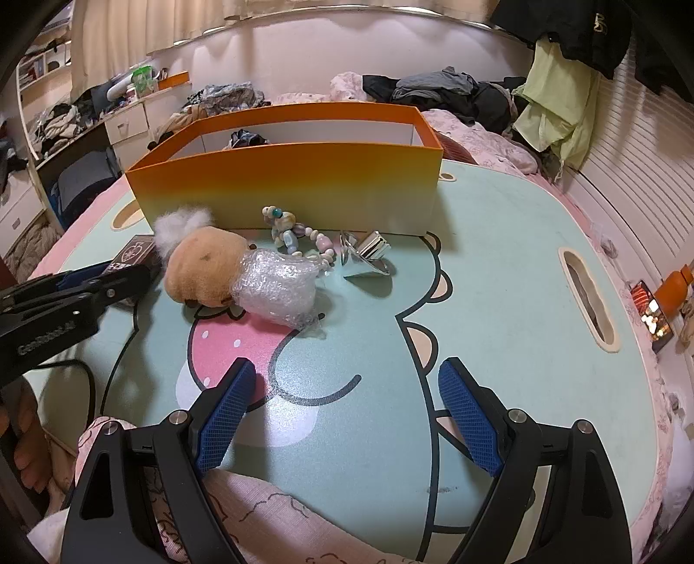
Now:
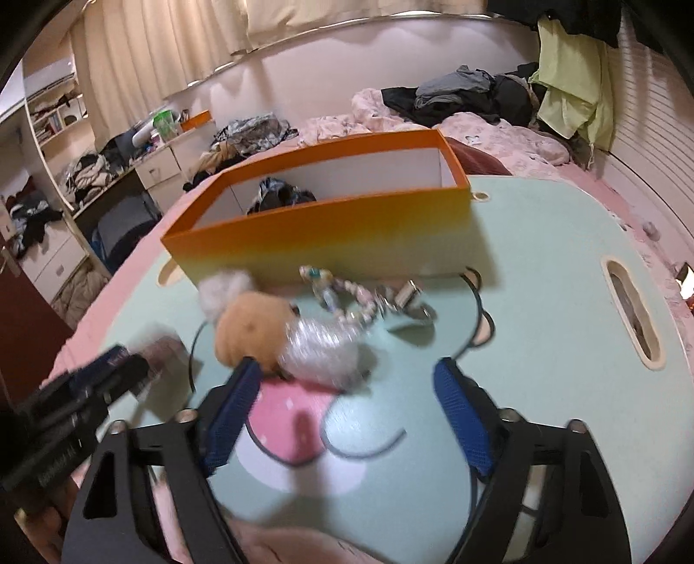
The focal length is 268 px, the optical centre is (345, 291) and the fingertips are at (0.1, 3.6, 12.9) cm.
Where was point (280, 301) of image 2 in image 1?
[238, 237]
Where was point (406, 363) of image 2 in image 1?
[362, 311]
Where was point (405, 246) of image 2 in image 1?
[371, 201]
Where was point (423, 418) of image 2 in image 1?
[380, 366]
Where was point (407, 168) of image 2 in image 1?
[379, 138]
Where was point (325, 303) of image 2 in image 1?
[284, 245]
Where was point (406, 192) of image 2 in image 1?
[379, 144]
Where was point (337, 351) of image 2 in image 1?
[295, 285]
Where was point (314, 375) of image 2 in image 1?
[268, 309]
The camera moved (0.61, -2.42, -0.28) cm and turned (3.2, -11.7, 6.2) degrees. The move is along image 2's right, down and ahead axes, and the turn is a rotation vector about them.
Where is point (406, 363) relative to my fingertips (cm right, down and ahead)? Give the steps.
Match in image 1: (362, 311)
Lens distortion: too large to triangulate
Estimated depth ~ 14.0 cm
Right of the camera ~ 3.3 cm
Down from the camera ~ 4.0 cm
From the fingertips = (right, down, depth) - fingertips = (3.3, 4.0, 14.0) - (0.1, 3.6, 12.9) = (3.2, 0.4, 1.1) cm
Between the fingers? maybe
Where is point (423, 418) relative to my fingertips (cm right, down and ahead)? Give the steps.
Match in image 1: (380, 366)
Lens distortion: too large to triangulate
Estimated depth ~ 11.7 cm
Right of the camera ~ 3.9 cm
Down from the camera ~ 6.3 cm
From the fingertips = (right, down, depth) - fingertips = (3.9, 6.3, 11.7) - (0.1, 3.6, 12.9) = (3.8, 2.7, -1.2) cm
Between the fingers? no
